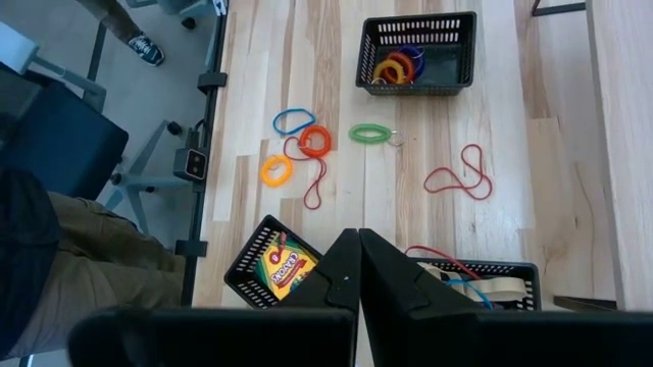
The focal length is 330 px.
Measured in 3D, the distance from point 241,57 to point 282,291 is 0.421 meters.
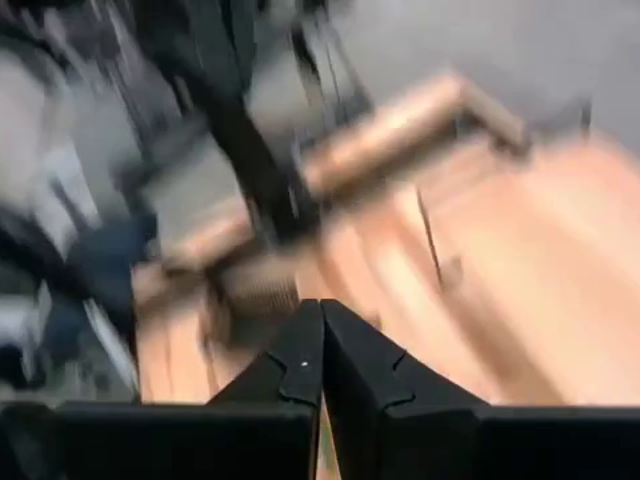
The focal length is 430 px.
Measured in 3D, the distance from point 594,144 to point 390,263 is 0.298 meters.
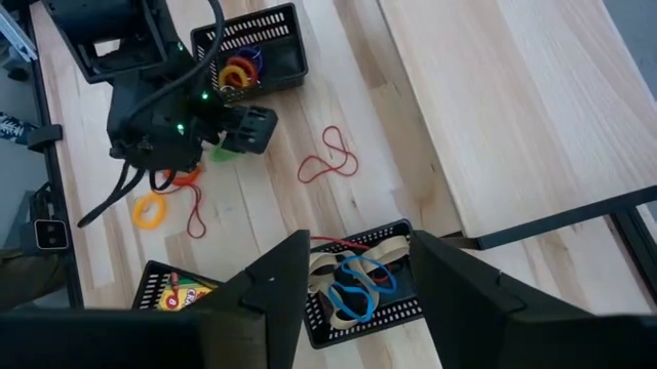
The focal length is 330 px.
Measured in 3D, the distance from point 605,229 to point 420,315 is 0.266 meters.
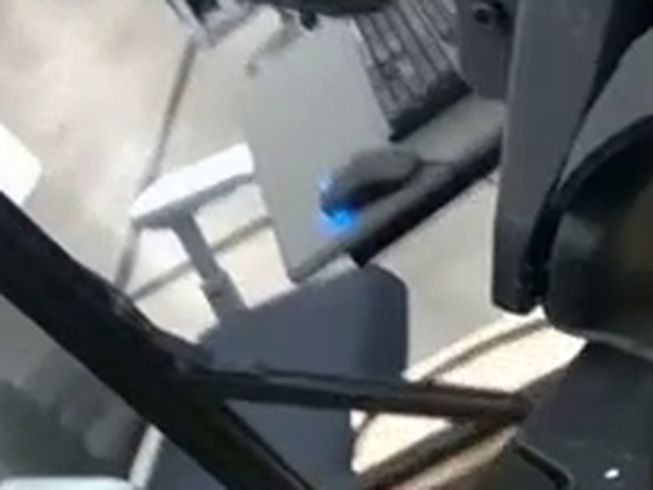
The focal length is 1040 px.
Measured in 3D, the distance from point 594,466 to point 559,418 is 0.009 meters.
